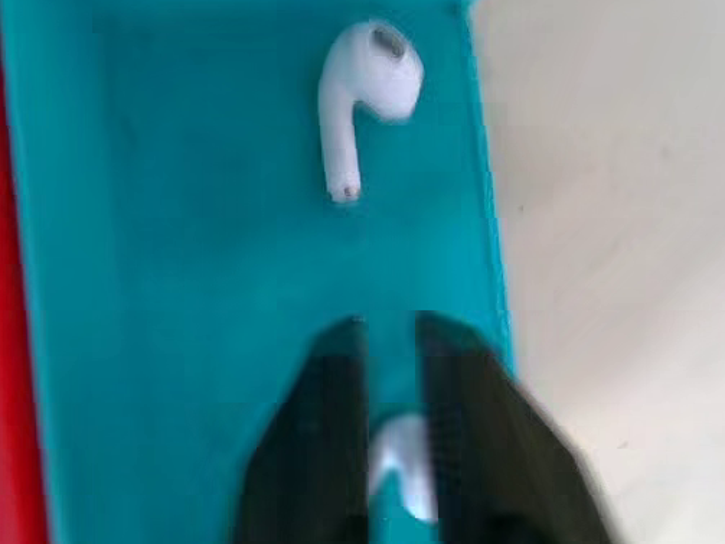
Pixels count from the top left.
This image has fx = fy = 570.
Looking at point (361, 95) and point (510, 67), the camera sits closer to point (361, 95).
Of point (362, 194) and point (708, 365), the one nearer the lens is point (362, 194).
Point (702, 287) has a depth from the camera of 0.15 m.
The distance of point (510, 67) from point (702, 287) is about 0.08 m.
